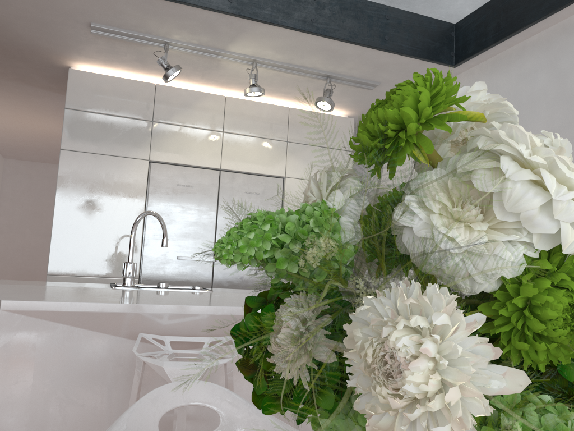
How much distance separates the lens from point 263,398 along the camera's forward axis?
1.27 ft

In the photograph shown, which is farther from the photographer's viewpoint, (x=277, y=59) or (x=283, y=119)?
(x=283, y=119)

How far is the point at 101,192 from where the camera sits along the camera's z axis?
3.72 m

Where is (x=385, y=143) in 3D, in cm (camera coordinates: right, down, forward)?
(6, -4, 30)

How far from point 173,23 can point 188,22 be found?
10cm

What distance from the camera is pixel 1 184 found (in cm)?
757

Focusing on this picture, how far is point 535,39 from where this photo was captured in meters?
2.96

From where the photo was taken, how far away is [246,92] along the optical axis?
3450mm

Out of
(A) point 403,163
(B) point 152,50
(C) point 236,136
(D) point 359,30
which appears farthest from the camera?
(C) point 236,136

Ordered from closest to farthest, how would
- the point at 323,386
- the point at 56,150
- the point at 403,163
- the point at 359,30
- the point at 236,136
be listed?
the point at 403,163, the point at 323,386, the point at 359,30, the point at 236,136, the point at 56,150

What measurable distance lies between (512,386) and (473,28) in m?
3.51

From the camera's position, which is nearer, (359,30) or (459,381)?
(459,381)

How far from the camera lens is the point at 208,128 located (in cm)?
404

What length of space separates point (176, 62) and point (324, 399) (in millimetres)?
3627

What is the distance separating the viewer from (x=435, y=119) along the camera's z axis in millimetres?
303

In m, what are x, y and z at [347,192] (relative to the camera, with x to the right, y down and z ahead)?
(0.04, -0.02, 0.33)

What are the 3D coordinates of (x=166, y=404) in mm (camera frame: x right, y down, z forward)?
(-317, 498, 1312)

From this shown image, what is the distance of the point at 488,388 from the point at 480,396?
2 cm

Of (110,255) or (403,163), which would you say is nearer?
(403,163)

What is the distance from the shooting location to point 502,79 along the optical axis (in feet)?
10.4

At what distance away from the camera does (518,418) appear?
230mm

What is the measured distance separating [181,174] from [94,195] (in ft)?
2.21

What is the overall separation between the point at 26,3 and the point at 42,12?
0.11 metres
